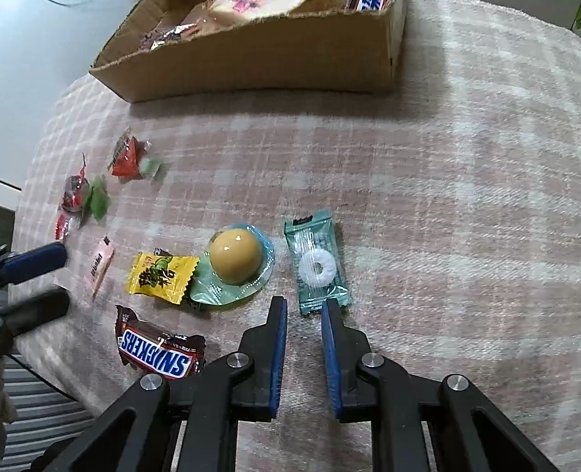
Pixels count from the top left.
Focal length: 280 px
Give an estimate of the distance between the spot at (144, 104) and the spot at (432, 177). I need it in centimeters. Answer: 25.5 centimeters
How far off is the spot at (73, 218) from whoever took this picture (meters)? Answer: 0.224 meters
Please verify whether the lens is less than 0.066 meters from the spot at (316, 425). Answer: no
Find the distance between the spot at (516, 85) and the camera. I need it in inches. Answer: 4.8 inches
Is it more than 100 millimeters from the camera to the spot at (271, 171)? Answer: yes
